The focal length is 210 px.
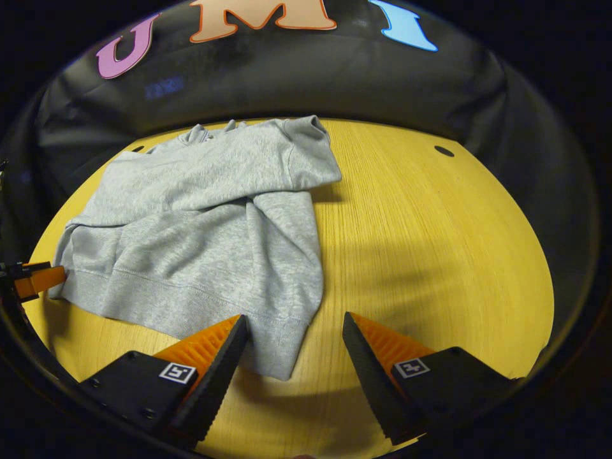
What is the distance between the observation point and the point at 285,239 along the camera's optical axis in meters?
0.18

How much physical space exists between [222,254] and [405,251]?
0.18 m

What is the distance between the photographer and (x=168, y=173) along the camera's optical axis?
0.706 ft

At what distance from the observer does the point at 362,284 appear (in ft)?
0.54

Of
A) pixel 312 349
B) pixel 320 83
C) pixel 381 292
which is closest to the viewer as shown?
pixel 312 349

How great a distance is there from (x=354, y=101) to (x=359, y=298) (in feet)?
1.72

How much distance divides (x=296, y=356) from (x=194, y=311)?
8.9 cm

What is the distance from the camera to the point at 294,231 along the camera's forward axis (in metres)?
0.17

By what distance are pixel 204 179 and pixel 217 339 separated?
0.19 metres

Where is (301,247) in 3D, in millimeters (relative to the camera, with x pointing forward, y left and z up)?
(166, 4, -17)

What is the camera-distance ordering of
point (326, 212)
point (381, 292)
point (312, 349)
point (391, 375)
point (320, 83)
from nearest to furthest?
1. point (391, 375)
2. point (312, 349)
3. point (381, 292)
4. point (326, 212)
5. point (320, 83)

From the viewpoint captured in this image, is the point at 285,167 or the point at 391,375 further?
the point at 285,167

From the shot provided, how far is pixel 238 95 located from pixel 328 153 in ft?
1.41

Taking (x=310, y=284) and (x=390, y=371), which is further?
(x=310, y=284)

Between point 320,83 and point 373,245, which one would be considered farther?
point 320,83

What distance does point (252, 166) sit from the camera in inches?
8.20

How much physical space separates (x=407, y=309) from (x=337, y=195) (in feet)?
0.54

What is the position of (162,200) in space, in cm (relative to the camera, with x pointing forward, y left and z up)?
(19.5, 16.6, 4.0)

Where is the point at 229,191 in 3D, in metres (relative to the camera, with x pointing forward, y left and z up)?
(0.199, 0.079, 0.045)

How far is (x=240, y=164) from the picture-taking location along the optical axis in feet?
0.69

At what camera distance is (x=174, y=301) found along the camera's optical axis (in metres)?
0.14

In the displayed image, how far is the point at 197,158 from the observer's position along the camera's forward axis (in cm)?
23.2

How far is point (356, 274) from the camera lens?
0.566 feet
